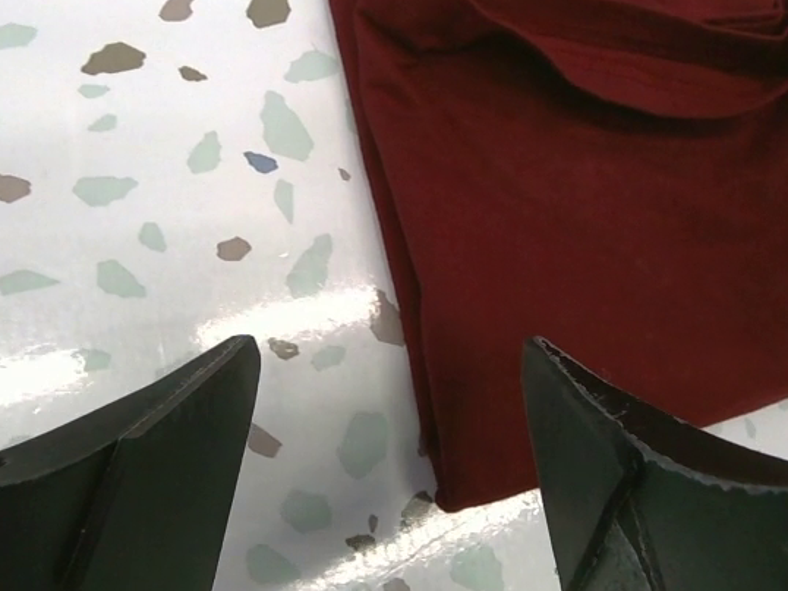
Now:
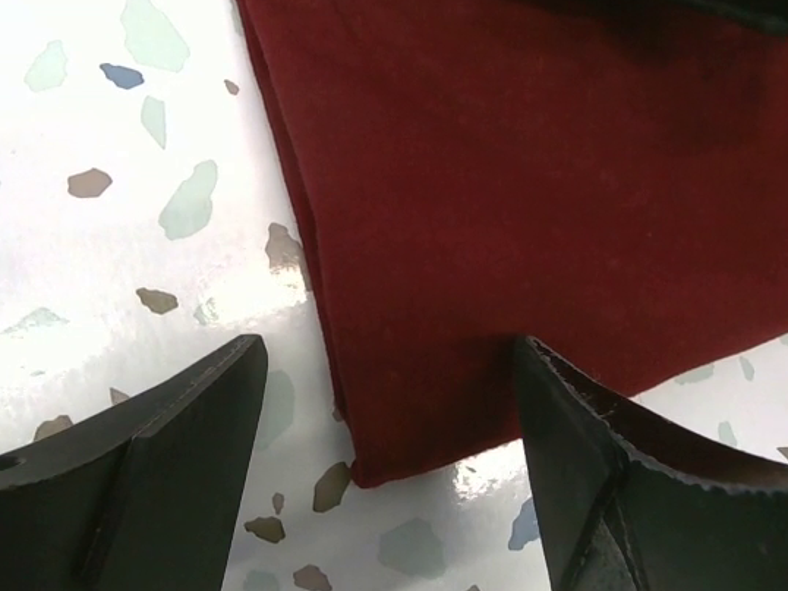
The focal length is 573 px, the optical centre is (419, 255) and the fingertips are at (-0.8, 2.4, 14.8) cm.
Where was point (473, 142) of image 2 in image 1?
[538, 231]
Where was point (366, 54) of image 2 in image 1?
[456, 155]
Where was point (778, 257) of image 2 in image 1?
[779, 335]
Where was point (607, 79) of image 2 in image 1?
[643, 183]
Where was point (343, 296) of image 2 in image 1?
[436, 348]
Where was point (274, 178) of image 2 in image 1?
[377, 251]
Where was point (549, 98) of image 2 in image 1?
[597, 197]
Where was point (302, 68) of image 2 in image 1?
[408, 163]
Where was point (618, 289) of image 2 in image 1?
[651, 357]
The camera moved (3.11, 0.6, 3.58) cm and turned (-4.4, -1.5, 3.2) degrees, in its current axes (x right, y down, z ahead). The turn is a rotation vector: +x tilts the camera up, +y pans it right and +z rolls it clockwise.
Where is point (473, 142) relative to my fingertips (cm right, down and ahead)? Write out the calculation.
Match in image 1: (538, 231)
Lens distortion: small
Without the rotation = (538, 231) rotated by (4.4, 1.5, -3.2) degrees = (552, 179)
Shift in x = 552 − 473 = 79 px
Pixels from centre = 552 − 419 = 133 px
Depth = (focal length × move right − pixels from centre × move ahead) / shift = (573 × 3.11 − 133 × 3.58) / 79 = (1782.03 − 476.14) / 79 = 1305.89 / 79 = 16.5 cm
Right of the camera = (x − centre x) × depth / focal length = (473 − 419) × 16.5 / 573 = 1.6 cm
Down from the camera = (y − centre y) × depth / focal length = (142 − 255) × 16.5 / 573 = -3.3 cm
From the fingertips = (right, down, depth) − fingertips = (1.6, -3.3, 16.5) − (-0.8, 2.4, 14.8) = (2.4, -5.7, 1.7) cm
Would the fingertips close on that exact spot? no
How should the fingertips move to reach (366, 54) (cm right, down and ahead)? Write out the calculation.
Match in image 1: (456, 155)
Lens distortion: small
Without the rotation = (456, 155) rotated by (4.4, 1.5, -3.2) degrees = (465, 106)
Shift in x = 465 − 366 = 99 px
Pixels from centre = 465 − 419 = 46 px
Depth = (focal length × move right − pixels from centre × move ahead) / shift = (573 × 3.11 − 46 × 3.58) / 99 = (1782.03 − 164.68) / 99 = 1617.35 / 99 = 16.3 cm
Right of the camera = (x − centre x) × depth / focal length = (366 − 419) × 16.3 / 573 = -1.5 cm
Down from the camera = (y − centre y) × depth / focal length = (54 − 255) × 16.3 / 573 = -5.7 cm
From the fingertips = (right, down, depth) − fingertips = (-1.5, -5.7, 16.3) − (-0.8, 2.4, 14.8) = (-0.7, -8.1, 1.5) cm
Would the fingertips close on that exact spot? no
